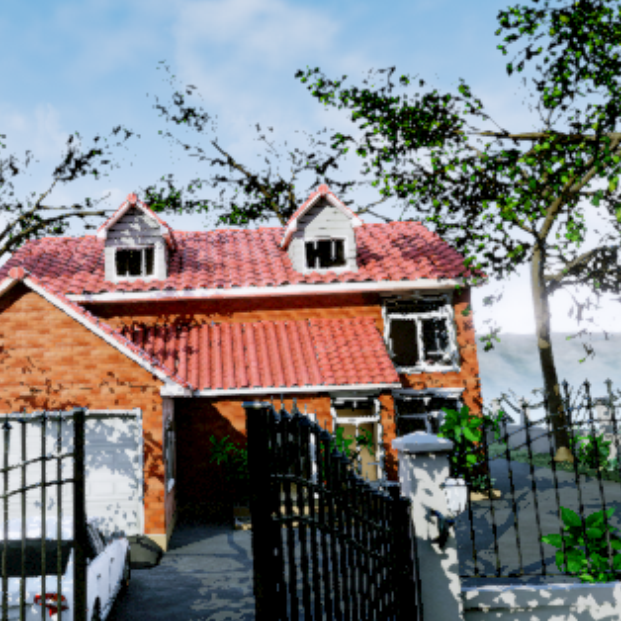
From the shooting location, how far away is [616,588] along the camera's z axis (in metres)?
6.21

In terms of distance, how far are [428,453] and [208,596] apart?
18.3ft

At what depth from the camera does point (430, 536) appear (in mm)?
5919

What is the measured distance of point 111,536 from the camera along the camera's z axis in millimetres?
9371

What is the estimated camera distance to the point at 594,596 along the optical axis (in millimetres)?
6169

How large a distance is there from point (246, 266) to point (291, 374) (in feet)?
15.6

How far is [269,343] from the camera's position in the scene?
18.8 meters

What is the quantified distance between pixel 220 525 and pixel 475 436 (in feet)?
24.0

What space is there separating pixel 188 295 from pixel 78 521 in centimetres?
1363

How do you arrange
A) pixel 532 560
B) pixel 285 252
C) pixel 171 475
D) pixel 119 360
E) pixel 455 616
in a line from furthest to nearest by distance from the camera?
pixel 285 252
pixel 171 475
pixel 119 360
pixel 532 560
pixel 455 616

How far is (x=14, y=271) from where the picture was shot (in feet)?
41.4

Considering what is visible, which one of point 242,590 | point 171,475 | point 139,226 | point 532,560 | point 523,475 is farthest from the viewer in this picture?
point 523,475

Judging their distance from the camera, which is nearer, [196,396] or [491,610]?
[491,610]

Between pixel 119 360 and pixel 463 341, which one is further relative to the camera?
pixel 463 341

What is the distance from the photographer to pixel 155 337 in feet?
61.5

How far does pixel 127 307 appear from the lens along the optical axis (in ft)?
62.7

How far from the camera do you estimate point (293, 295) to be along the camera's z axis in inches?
785

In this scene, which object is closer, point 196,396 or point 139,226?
point 196,396

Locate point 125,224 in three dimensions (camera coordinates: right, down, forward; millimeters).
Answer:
(-6023, -2736, 19440)

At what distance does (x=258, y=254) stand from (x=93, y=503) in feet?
36.8

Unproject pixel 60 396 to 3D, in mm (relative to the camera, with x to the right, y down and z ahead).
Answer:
(-5382, 1847, 12759)

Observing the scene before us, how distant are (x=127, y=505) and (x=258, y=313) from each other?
8.23 meters

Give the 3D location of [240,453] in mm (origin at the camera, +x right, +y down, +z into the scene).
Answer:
(-2029, 3849, 16953)
